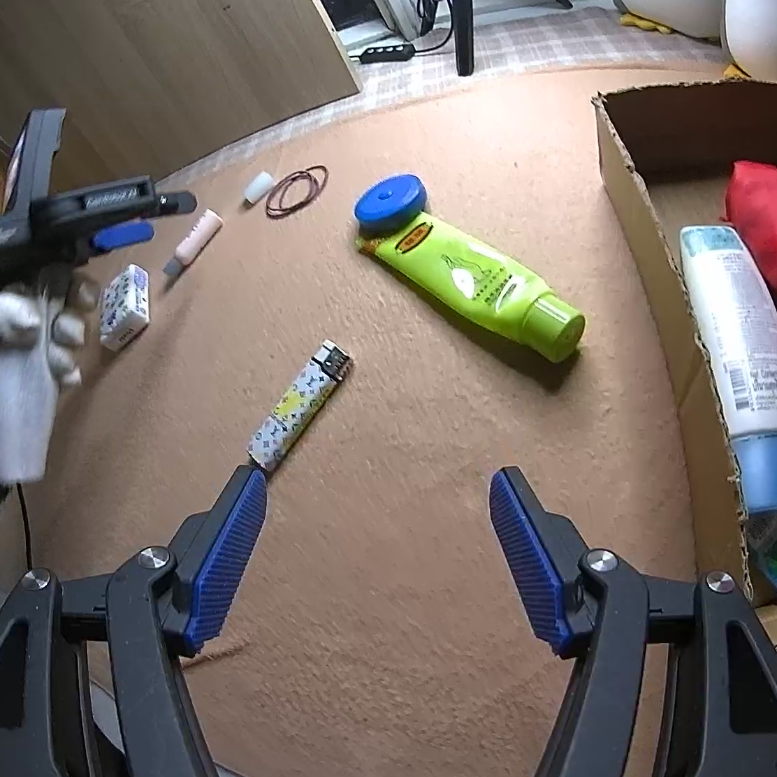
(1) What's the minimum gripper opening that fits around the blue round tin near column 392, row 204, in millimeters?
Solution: 50 millimeters, roughly.
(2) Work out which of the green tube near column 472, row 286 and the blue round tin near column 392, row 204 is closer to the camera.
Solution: The green tube, I think.
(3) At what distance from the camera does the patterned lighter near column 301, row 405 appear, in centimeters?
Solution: Close to 24.2 centimeters.
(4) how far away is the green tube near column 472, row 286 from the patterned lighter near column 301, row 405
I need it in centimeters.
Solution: It's about 11.5 centimeters.
